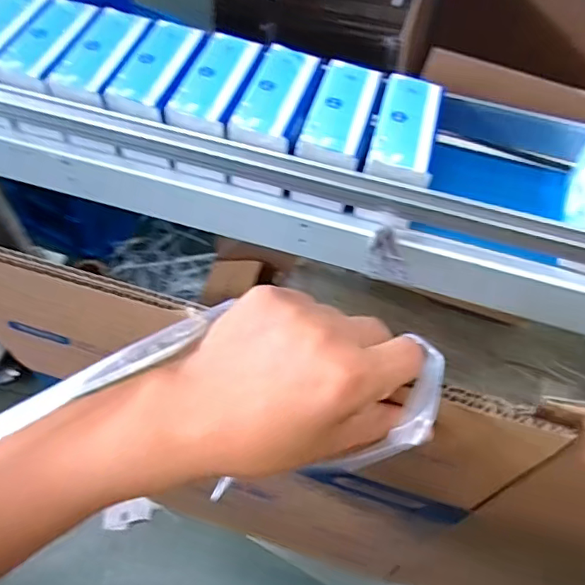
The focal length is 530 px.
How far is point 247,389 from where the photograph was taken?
22.0cm

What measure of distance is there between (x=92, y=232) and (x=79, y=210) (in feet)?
0.254

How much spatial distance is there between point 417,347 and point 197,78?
17.53 inches

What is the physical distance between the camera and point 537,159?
64.2cm

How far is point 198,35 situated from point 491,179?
39.4cm

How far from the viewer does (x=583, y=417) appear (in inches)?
9.15

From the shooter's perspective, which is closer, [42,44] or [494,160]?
[42,44]

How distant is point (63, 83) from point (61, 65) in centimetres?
2.6

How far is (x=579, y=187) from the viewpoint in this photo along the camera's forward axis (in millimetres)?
575

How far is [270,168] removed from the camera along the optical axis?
0.591m

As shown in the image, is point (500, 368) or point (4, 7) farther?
point (500, 368)

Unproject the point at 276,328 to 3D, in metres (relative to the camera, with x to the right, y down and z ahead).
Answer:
(-0.007, 0.015, 0.224)

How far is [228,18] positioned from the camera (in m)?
1.441

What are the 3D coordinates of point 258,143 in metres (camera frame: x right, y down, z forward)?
(-0.035, -0.152, 0.542)

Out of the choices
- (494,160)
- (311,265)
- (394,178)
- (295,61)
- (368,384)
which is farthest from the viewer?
(311,265)

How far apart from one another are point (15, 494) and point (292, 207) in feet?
1.428

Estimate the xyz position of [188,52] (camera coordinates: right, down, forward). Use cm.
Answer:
(-11.4, -26.4, 58.6)

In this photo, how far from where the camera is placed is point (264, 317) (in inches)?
8.99

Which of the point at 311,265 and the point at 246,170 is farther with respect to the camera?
the point at 311,265

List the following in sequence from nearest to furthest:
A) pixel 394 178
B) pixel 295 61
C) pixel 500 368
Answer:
pixel 394 178 < pixel 295 61 < pixel 500 368

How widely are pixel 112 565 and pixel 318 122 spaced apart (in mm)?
1078

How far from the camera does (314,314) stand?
0.226 metres

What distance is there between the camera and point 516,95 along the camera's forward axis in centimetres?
60.6
